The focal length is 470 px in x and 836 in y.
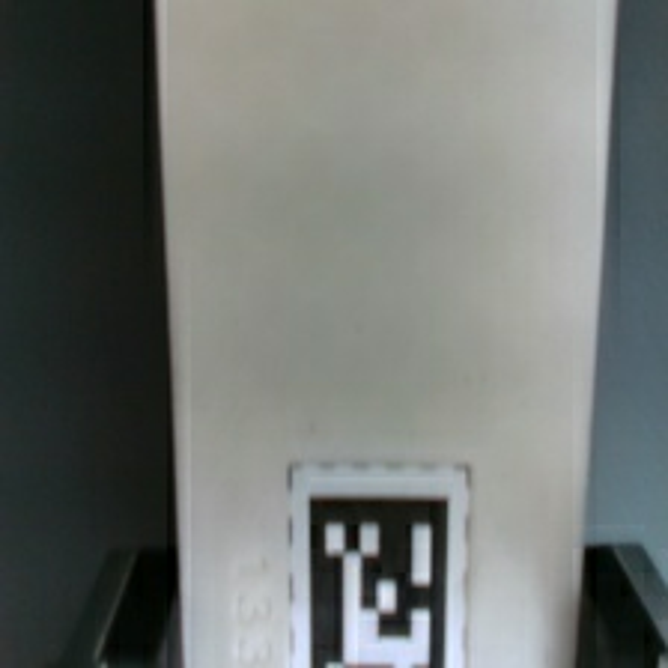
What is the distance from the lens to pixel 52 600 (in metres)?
0.135

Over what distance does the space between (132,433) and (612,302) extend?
0.130 m

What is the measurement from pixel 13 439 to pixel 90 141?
0.169ft

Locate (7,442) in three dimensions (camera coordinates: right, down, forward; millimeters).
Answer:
(-90, 17, 128)

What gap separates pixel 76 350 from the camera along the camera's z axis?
0.126 metres

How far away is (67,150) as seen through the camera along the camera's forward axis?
119 mm

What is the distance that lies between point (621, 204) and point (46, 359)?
0.152 metres

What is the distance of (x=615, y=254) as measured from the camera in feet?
0.401

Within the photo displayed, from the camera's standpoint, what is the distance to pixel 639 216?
0.121 metres

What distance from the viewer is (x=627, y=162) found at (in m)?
0.120

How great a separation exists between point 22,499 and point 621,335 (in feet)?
0.540

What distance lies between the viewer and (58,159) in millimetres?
120

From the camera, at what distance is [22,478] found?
13.0cm

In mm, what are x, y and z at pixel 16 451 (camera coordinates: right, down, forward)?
(-88, 19, 129)

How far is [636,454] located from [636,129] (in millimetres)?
49

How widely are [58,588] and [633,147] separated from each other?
16.9 centimetres

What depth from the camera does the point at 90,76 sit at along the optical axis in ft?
0.385

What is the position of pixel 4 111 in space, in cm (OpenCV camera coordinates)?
(-8.3, -3.0, 11.7)
